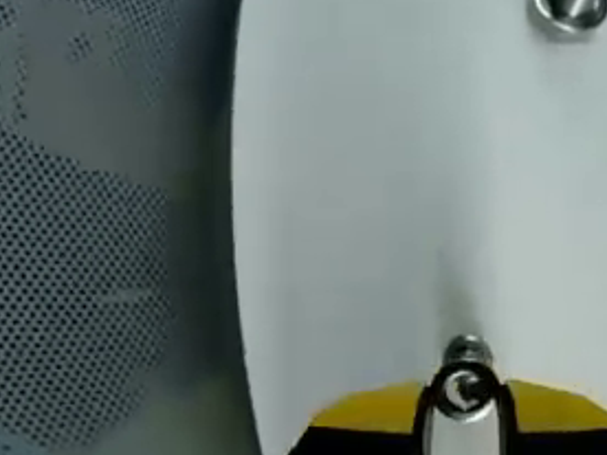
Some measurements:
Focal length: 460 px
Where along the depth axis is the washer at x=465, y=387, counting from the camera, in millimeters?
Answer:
124 mm, roughly.
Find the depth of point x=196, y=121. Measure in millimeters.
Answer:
Its depth is about 248 mm.
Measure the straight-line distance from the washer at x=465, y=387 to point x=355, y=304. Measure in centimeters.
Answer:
roughly 7.8 cm
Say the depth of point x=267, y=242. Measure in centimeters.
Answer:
It's roughly 21.2 cm from the lens.
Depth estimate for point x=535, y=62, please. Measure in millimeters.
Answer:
It's roughly 184 mm from the lens.
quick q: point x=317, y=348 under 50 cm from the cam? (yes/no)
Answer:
Yes
